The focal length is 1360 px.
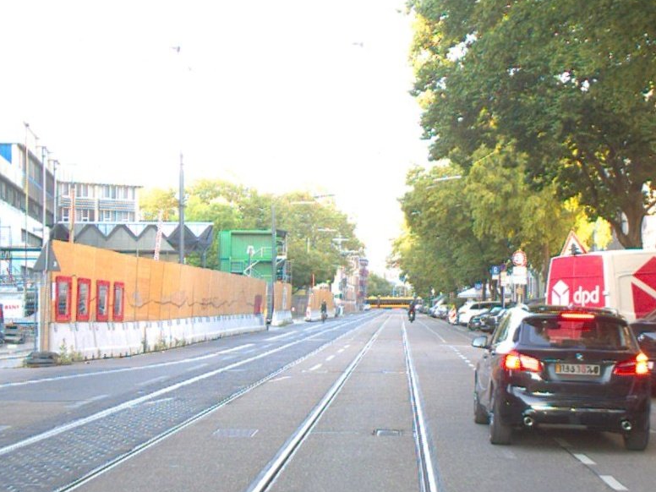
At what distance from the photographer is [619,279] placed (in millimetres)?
24743

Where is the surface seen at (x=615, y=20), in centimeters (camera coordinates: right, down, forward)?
(448, -333, 2145)

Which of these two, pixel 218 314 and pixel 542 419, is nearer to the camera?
pixel 542 419

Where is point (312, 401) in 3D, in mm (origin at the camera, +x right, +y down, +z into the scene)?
(-238, 2308, 21143)

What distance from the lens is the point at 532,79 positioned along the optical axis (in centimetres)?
3314

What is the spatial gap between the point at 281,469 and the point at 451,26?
9.18 meters

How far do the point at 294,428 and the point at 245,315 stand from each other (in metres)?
58.4

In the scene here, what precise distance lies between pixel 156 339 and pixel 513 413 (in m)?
32.7

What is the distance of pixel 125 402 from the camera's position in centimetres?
2117

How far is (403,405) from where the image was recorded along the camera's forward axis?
66.1 feet

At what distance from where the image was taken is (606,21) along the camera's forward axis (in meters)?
21.4

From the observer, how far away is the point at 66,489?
1133cm

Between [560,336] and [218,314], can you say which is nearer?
[560,336]

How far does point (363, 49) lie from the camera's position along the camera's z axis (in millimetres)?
23150

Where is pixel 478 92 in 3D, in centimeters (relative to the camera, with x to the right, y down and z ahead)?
(340, -330, 3096)

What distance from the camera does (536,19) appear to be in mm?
21937

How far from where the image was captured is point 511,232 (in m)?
61.3

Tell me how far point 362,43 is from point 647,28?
4762 millimetres

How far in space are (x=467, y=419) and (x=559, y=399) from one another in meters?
3.39

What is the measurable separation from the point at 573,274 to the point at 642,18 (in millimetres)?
6512
